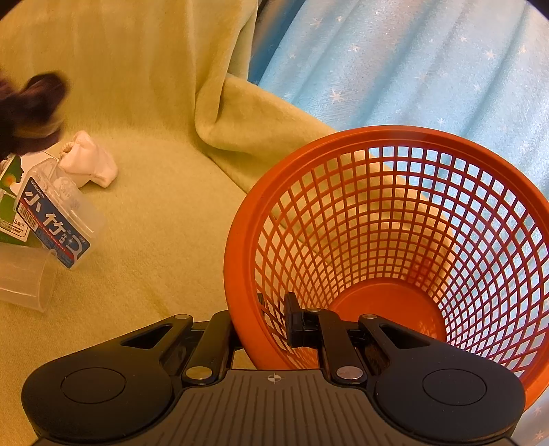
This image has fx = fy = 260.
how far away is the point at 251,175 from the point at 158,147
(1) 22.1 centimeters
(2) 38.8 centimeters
1
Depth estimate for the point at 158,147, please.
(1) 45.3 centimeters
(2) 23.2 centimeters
1
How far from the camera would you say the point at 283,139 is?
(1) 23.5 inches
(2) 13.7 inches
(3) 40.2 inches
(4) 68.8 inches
2
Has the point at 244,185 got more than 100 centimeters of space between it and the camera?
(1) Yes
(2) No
2
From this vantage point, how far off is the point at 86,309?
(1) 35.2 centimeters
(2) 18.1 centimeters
2
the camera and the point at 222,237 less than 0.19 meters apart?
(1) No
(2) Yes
1
